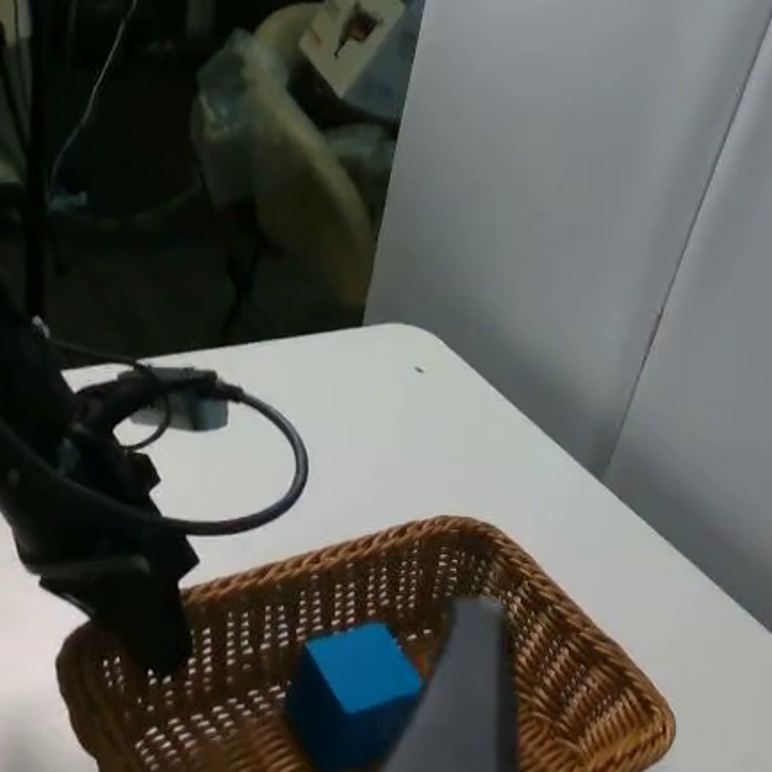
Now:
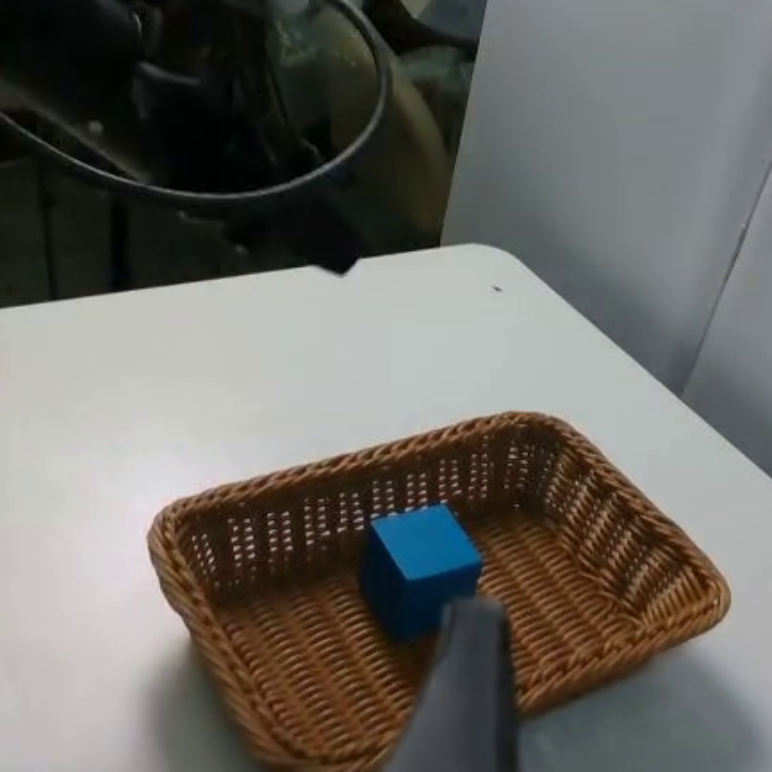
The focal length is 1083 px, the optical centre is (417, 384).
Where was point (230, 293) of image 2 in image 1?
hidden
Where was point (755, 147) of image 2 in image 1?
[668, 234]
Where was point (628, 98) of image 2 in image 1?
[546, 185]
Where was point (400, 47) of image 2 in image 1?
[324, 123]
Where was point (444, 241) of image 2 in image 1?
[367, 320]
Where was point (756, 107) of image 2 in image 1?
[669, 196]
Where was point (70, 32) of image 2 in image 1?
moved
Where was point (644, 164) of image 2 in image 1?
[562, 249]
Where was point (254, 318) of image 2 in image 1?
hidden
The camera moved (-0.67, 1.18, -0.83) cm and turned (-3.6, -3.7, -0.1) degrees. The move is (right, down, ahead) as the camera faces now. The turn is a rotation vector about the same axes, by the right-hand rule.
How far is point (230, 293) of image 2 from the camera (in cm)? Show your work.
In image 1: hidden, so can't triangulate
Depth ≈ 90.8 cm
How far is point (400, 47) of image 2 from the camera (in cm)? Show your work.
In image 1: (324, 123)
Lens distortion: small
Without the rotation = (324, 123) rotated by (3.6, 3.7, 0.1) degrees = (394, 51)
Shift in x = 394 − 400 = -6 px, too small to triangulate
Depth ≈ 210.8 cm
